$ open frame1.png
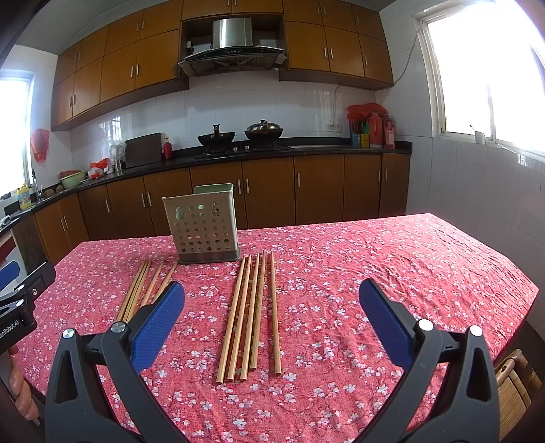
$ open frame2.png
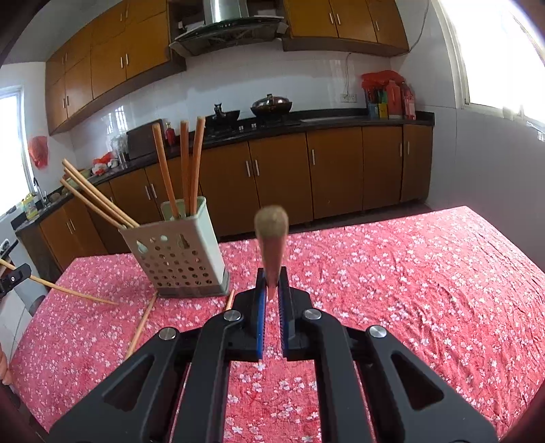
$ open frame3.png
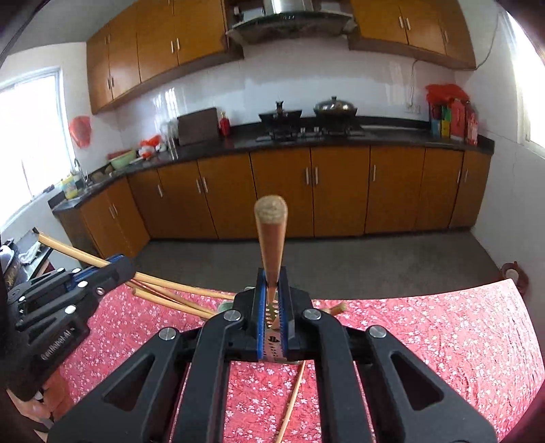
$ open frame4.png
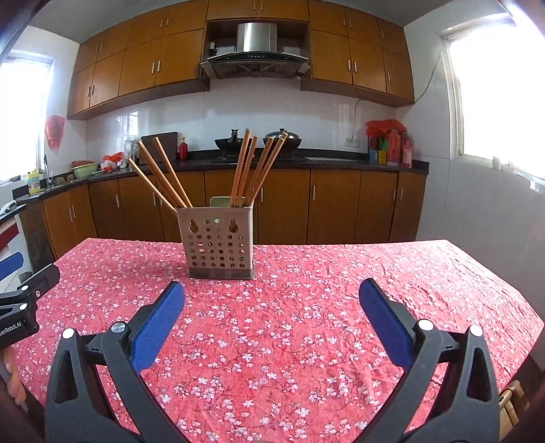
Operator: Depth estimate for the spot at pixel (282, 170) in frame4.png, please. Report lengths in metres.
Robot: 1.45 m from the camera.
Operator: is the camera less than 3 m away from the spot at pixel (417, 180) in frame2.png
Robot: yes
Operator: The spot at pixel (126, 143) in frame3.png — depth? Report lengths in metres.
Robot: 1.93 m, roughly.
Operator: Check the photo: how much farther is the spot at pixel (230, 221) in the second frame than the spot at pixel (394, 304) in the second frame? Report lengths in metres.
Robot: 1.28 m farther.
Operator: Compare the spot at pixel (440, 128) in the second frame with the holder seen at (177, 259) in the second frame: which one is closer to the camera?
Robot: Pretty sure it's the holder seen at (177, 259) in the second frame.
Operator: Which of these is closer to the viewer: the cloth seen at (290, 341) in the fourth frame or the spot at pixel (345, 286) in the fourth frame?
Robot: Closer: the cloth seen at (290, 341) in the fourth frame
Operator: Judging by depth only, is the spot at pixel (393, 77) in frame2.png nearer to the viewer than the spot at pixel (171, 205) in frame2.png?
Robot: no
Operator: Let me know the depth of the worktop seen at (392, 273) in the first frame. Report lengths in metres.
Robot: Roughly 0.33 m from the viewpoint.
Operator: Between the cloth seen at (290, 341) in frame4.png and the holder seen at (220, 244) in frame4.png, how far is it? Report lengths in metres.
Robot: Close to 0.20 m.
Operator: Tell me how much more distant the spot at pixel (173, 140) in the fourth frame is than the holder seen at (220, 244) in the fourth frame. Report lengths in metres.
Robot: It's 1.39 m deeper.
